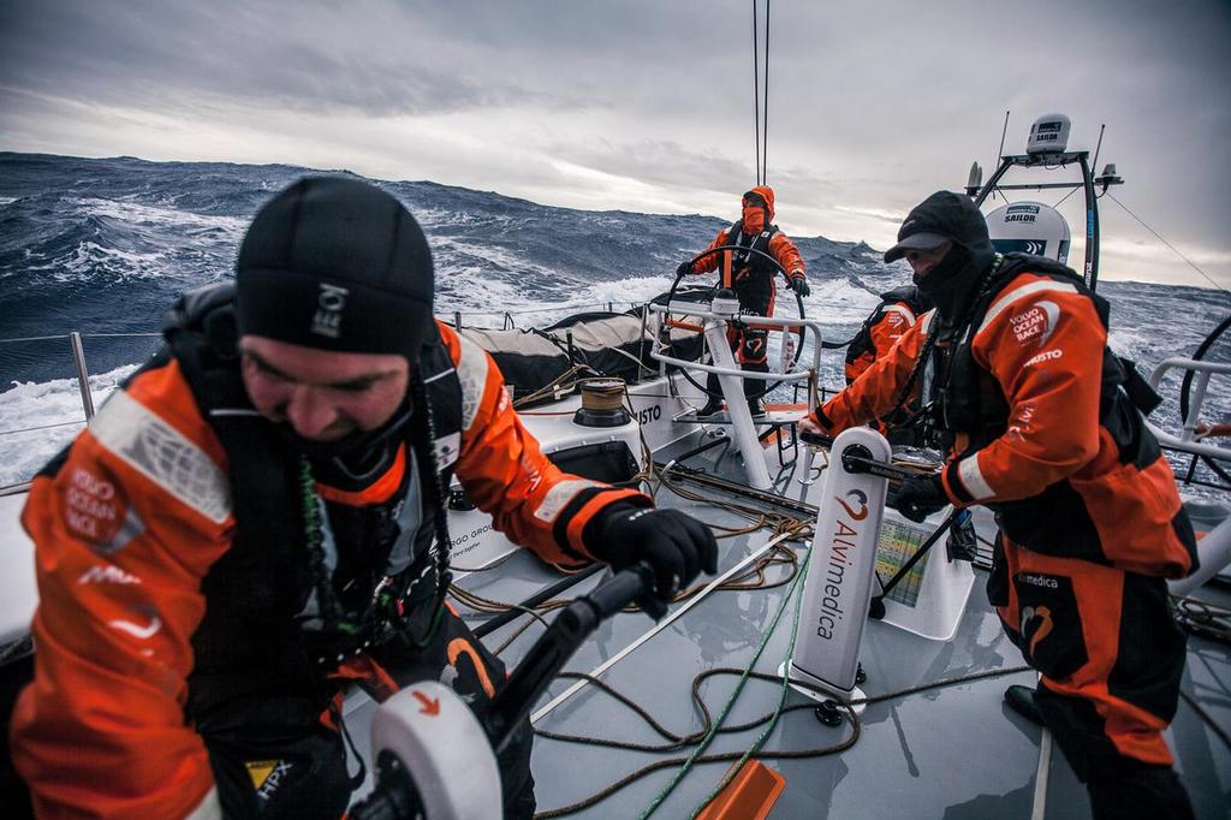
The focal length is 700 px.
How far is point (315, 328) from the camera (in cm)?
71.4
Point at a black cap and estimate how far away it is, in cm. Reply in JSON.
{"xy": [337, 269], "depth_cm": 72.1}
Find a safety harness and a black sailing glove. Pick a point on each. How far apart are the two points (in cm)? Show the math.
Safety harness: at (289, 527), depth ≈ 80.7 cm
Black sailing glove: at (655, 545), depth ≈ 91.7 cm
Gap in the image plane ≈ 43.1 cm
Depth gap = 91.7 - 80.7 = 11.0 cm
Distance = √(gap in the image plane² + depth gap²) = √(43.1² + 11.0²) = 44.5 cm
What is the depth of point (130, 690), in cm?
68.4
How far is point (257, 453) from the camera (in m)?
0.768
